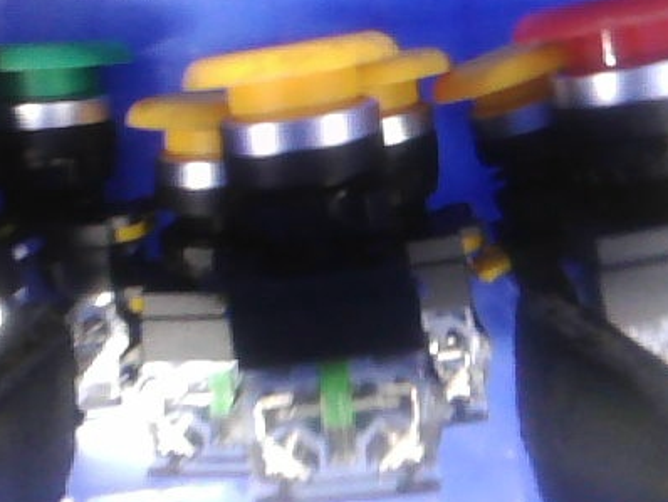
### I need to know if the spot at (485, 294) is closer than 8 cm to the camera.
No.

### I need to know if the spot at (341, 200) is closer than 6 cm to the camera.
No.

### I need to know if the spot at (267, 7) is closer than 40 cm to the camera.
Yes.

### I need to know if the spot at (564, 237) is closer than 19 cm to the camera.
Yes.

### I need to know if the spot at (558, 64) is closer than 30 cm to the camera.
Yes.

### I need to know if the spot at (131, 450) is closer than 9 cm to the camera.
No.

